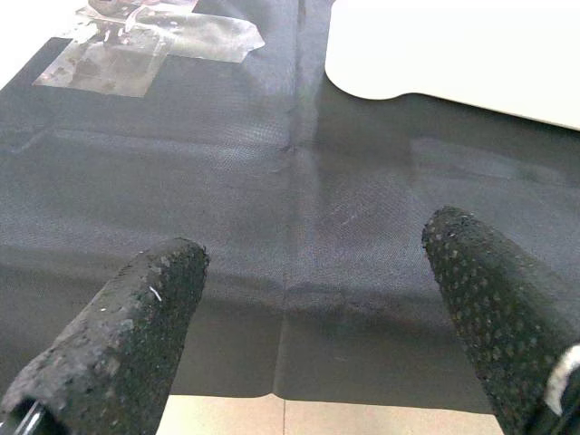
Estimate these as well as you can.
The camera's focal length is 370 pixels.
From the camera, how far is the surface at (555, 100) in centimetres? Leave out the unit.
19.9
Identify the one closer to the camera: the surface at (53, 208) or the surface at (185, 33).
surface at (53, 208)
Who's closer to the camera, the surface at (147, 271) or the surface at (342, 71)?
surface at (147, 271)
So how much further back is the surface at (102, 48) than the surface at (544, 357), then in centimetres? Leave out the unit.
16.0
